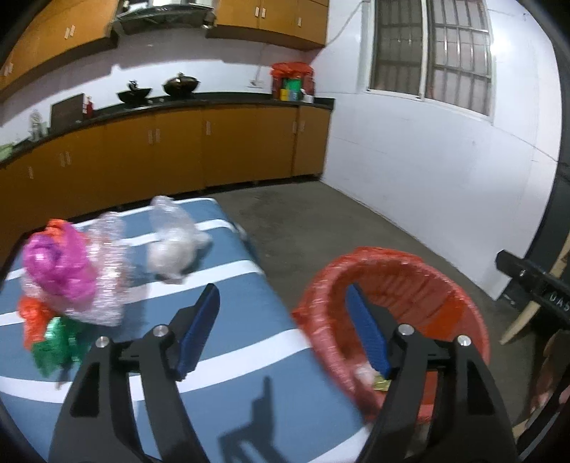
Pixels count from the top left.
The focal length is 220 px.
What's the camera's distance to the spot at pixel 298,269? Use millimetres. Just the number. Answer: 1050
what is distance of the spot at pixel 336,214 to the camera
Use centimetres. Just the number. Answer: 158.2
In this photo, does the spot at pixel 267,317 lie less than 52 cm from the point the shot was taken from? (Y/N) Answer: Y.
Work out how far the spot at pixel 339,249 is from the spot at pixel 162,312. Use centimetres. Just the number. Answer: 110.7
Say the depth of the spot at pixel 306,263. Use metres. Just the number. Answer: 1.090
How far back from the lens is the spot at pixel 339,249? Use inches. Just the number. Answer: 48.1
